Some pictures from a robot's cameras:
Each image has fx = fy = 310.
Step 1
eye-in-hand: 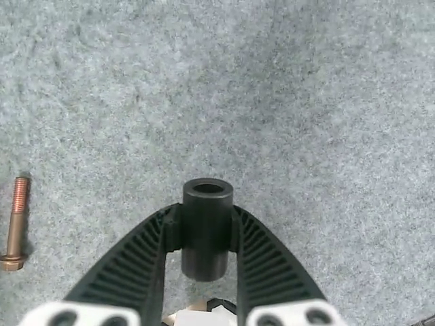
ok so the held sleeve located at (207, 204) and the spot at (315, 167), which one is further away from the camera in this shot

The spot at (315, 167) is further away.

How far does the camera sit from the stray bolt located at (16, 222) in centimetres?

Depth: 25 cm.

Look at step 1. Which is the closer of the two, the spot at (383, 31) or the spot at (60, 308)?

It looks like the spot at (60, 308) is nearer.

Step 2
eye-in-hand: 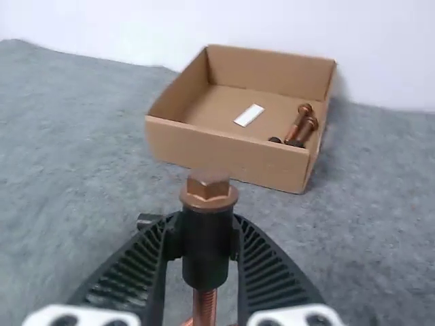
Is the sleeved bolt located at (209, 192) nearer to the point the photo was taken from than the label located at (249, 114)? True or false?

True.

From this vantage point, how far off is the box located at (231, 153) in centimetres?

Somewhere near 33 cm.

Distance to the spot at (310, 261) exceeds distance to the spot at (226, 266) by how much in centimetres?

16 cm farther.

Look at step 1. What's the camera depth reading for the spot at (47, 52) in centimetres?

Roughly 25 cm.

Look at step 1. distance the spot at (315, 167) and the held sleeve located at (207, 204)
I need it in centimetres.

Best guess: 17 cm.

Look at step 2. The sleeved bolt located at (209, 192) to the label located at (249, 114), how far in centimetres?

Roughly 33 cm in a straight line.

